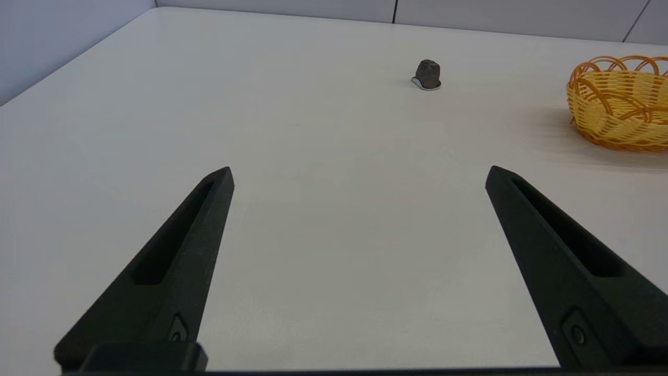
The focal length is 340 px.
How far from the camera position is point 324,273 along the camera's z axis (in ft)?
0.682

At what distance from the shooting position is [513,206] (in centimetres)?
10.3

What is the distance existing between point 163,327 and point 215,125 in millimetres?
285

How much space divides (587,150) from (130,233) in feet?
1.326

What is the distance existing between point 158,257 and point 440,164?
0.840 ft

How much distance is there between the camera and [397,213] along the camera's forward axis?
0.250 meters

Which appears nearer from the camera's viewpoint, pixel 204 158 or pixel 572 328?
pixel 572 328

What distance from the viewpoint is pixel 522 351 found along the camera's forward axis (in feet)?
0.587

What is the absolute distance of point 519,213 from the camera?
0.100 meters

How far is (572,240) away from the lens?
85 millimetres

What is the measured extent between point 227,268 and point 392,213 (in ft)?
0.397

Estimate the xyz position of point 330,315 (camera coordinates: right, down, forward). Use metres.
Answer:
(-0.005, 0.069, 0.188)

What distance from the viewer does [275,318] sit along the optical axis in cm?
18.5

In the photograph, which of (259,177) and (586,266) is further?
(259,177)

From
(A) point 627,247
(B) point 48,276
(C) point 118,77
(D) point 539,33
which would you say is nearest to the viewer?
(B) point 48,276

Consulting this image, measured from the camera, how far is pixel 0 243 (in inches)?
8.27

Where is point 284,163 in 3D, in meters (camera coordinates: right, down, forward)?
(-0.046, -0.025, 0.286)

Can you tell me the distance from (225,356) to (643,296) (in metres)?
0.168

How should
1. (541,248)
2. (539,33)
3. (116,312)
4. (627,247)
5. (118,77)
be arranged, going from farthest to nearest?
(539,33) → (118,77) → (627,247) → (541,248) → (116,312)

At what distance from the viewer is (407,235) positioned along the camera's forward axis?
235mm

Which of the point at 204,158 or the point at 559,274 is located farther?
the point at 204,158

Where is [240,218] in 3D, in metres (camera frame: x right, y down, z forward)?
(-0.069, 0.018, 0.238)

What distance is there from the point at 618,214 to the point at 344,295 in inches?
9.08
